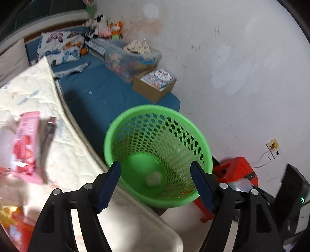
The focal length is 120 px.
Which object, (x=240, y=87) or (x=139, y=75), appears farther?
(x=139, y=75)

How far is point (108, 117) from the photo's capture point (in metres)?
0.599

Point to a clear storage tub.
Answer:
(132, 60)

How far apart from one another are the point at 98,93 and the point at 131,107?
23.9 cm

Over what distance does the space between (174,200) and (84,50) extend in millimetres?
1551

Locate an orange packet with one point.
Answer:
(13, 224)

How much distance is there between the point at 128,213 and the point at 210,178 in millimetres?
129

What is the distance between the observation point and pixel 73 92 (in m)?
0.616

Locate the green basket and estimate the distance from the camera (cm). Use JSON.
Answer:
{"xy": [136, 112], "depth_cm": 30.6}

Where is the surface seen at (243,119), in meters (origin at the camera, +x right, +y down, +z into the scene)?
(0.610, -0.081, 0.648)

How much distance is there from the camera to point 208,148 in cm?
31.1

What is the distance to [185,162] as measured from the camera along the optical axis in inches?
14.89

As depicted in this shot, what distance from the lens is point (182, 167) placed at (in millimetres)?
387

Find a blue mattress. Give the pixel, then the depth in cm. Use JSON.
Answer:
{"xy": [101, 93], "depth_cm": 68.0}

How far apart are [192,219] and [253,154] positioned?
69.5 cm

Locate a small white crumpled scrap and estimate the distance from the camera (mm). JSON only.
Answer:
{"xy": [154, 178], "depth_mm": 456}

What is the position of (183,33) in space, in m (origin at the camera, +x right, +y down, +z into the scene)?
(0.198, -0.689, 0.603)

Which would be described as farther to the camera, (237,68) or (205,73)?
(205,73)

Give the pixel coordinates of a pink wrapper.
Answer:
(26, 147)

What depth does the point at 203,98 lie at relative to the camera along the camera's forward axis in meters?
0.787

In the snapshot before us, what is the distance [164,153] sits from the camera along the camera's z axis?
1.518ft

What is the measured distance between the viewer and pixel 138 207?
15.1cm

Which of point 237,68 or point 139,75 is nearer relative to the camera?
point 237,68
